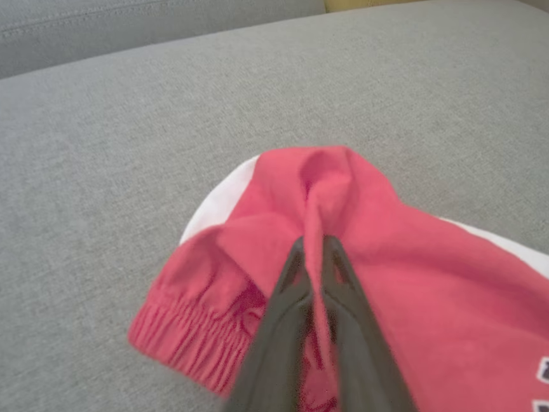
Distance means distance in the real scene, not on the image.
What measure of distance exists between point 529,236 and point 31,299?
0.26 metres

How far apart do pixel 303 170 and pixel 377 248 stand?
3.9cm

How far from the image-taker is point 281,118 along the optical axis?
212 millimetres

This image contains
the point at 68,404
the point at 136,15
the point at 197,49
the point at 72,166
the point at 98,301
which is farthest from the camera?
the point at 136,15

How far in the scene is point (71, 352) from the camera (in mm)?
131

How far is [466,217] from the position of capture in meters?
0.17

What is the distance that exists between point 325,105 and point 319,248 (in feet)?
0.52

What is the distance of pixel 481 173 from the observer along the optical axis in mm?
194

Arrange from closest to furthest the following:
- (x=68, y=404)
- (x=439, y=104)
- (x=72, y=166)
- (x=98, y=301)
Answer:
1. (x=68, y=404)
2. (x=98, y=301)
3. (x=72, y=166)
4. (x=439, y=104)

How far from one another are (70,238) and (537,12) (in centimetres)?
64.3

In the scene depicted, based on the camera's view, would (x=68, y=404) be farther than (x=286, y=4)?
No

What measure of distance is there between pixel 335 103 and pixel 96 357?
201mm

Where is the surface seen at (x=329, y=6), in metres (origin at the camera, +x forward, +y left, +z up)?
(0.535, -0.095, 0.346)

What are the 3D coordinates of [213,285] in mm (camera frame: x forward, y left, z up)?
(104, 20, -26)

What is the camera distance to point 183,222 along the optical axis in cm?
16.5

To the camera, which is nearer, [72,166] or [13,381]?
[13,381]

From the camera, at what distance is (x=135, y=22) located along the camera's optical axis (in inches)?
15.10

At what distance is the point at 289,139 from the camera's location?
0.20 meters

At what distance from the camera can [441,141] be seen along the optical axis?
208 millimetres

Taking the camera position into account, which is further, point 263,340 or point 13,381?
point 13,381

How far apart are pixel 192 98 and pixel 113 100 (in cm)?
5.1

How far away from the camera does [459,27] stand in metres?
0.33

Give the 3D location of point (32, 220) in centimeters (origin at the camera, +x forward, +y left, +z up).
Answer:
(16.4, 11.8, -0.7)
